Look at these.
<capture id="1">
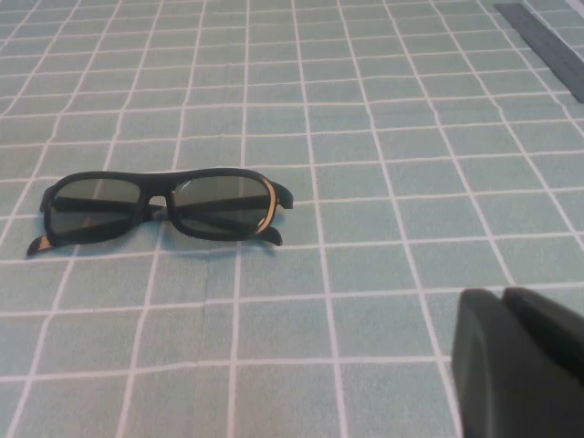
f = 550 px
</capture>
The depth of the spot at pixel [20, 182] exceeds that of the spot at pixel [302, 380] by 13 cm.
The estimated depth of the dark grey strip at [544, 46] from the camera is 54 cm.
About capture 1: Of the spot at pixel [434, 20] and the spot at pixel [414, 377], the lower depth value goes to the spot at pixel [414, 377].
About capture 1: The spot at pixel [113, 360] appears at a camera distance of 29 cm.
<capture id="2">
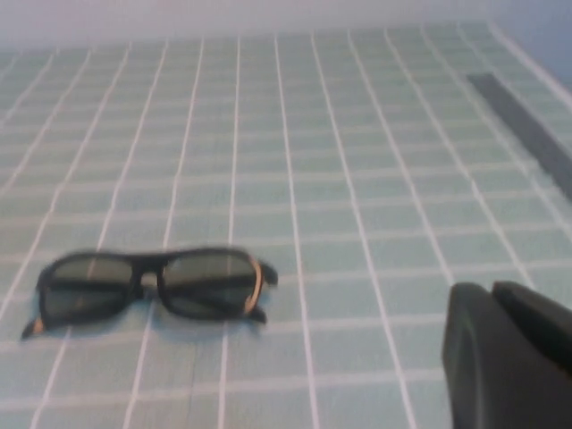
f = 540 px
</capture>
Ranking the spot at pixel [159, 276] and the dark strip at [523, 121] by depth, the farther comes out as the dark strip at [523, 121].
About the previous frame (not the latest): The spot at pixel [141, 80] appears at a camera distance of 52 cm.
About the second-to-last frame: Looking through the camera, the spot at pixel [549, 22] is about 58 cm away.
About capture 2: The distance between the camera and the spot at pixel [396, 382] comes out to 32 cm.
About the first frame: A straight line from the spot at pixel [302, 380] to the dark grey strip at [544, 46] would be 44 cm long.
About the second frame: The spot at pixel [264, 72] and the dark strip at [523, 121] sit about 31 cm from each other.
